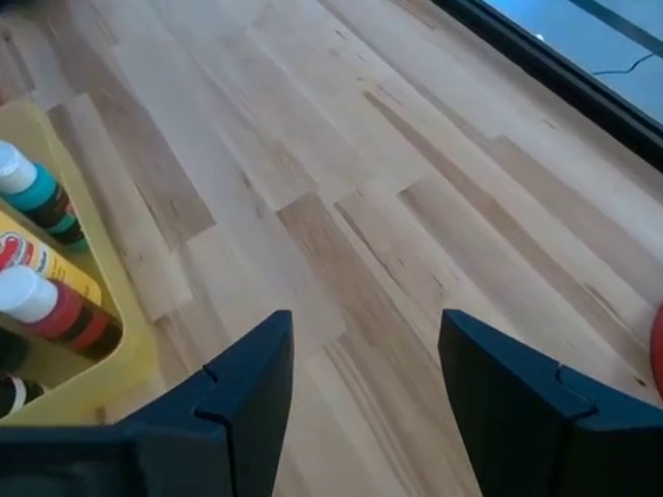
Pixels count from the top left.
Between the spot at pixel (390, 122) and the spot at pixel (502, 267), the more distant from the lens is the spot at pixel (390, 122).
Between the spot at pixel (555, 149) and the spot at pixel (311, 431), the more distant from the lens is the spot at pixel (555, 149).
distance from the spot at pixel (311, 431) to the spot at pixel (449, 124) is roughly 280 mm
Along the camera's viewing axis, the spot at pixel (404, 327) is 315 mm out.
